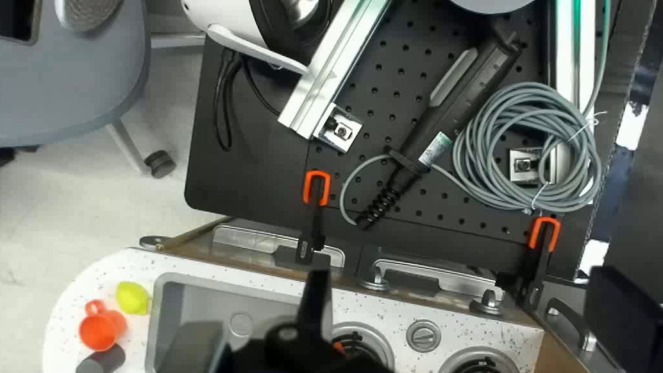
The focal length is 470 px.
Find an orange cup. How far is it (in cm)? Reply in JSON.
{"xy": [103, 326], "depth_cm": 71.2}
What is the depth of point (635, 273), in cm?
56.6
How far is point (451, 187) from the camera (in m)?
0.538
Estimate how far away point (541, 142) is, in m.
0.521
